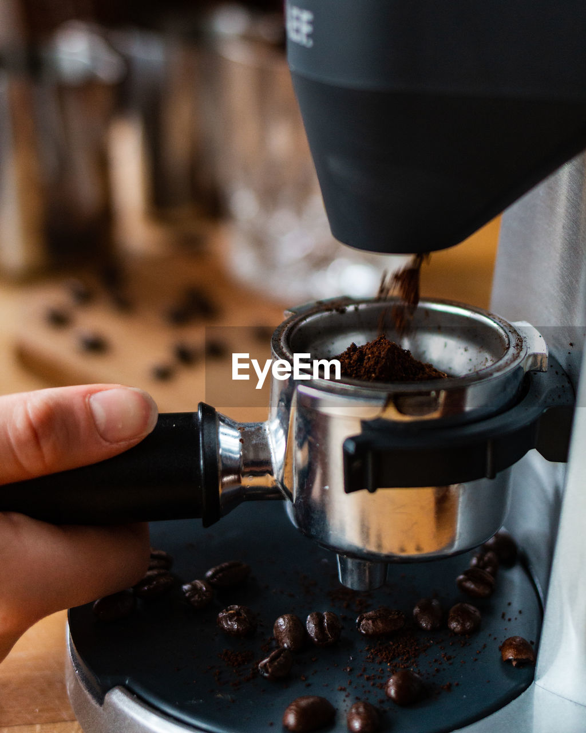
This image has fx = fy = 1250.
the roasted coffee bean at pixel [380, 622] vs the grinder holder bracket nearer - the grinder holder bracket
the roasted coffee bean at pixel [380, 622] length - 1.3 cm
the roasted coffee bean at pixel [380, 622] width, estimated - 0.8 cm
